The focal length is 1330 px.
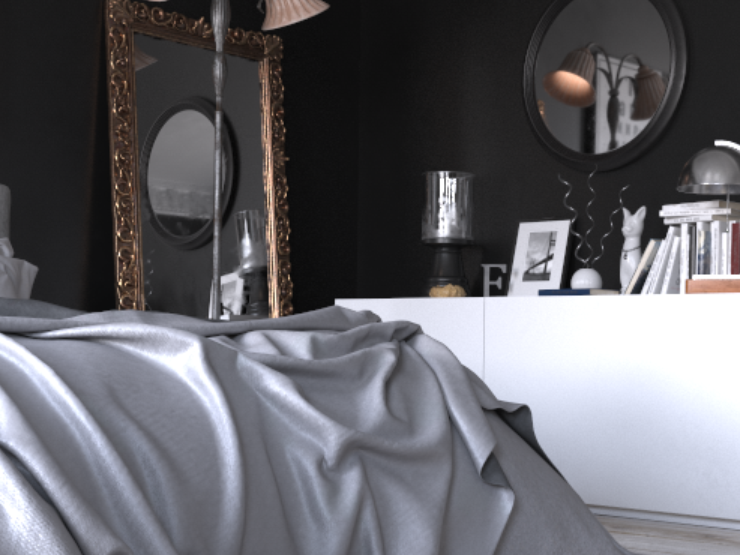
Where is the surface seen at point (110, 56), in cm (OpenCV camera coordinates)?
(-113, -96, 609)

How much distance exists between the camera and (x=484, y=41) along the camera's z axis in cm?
662

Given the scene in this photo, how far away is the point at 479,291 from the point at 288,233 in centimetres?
98

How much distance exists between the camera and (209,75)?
6475mm

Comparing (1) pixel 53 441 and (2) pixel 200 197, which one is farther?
(2) pixel 200 197

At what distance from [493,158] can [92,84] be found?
1879 mm

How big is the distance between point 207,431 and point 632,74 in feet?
11.7

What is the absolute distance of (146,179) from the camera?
20.2ft

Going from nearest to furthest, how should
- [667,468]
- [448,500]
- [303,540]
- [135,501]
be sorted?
[135,501], [303,540], [448,500], [667,468]

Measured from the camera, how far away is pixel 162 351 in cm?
313

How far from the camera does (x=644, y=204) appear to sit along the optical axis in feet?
19.3

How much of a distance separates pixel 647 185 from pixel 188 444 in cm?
347

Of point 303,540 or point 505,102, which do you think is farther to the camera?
point 505,102

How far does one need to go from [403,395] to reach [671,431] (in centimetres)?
187

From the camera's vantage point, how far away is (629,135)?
5932 mm

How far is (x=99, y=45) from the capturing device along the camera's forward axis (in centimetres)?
612

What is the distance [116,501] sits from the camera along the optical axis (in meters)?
2.66

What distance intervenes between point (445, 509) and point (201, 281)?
10.5ft

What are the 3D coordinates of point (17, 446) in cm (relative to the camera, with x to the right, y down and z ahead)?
(-65, 32, 256)

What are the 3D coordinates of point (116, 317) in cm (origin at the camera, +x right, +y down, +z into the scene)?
(-63, 10, 344)

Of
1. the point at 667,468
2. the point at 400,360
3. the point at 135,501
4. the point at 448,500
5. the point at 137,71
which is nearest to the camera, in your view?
the point at 135,501

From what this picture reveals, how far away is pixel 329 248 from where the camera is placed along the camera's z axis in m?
7.04

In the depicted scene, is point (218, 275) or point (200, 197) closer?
point (218, 275)
